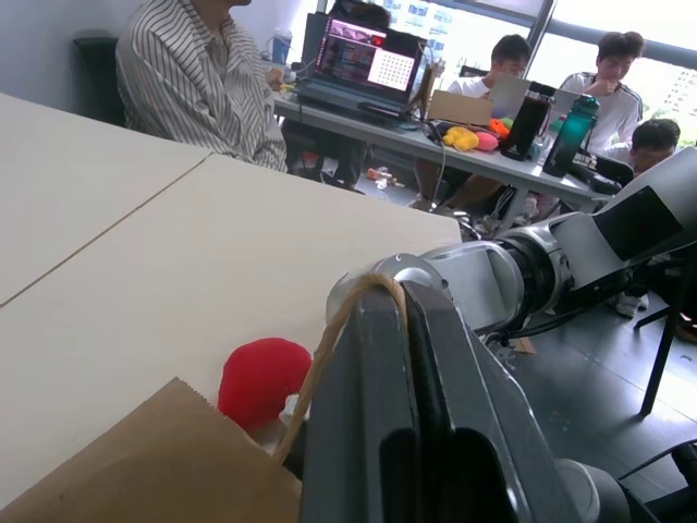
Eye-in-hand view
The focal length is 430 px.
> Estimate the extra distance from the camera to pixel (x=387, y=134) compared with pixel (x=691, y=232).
I'd say 828 mm.
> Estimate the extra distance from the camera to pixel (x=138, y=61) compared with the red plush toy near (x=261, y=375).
I'd say 575 mm.
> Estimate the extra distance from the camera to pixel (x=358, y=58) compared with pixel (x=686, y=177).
I'd say 940 mm.
